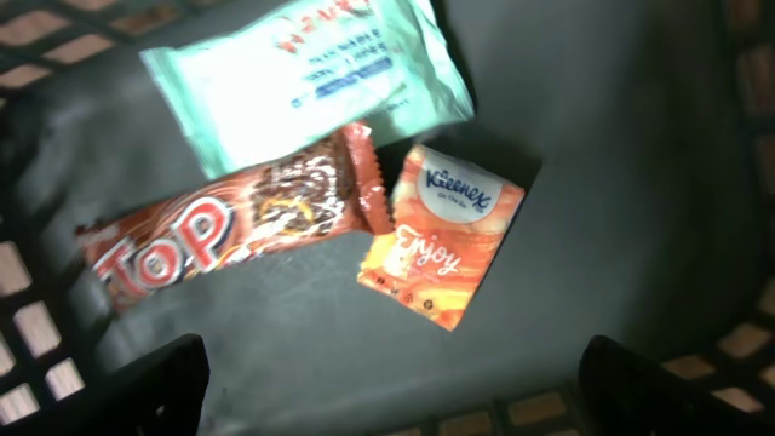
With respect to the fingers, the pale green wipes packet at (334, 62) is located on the left.
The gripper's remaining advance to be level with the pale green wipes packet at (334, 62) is eleven centimetres.
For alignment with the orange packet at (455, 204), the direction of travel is right.
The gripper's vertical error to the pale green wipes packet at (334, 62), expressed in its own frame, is six centimetres up.
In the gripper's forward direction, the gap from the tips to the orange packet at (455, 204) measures nine centimetres.
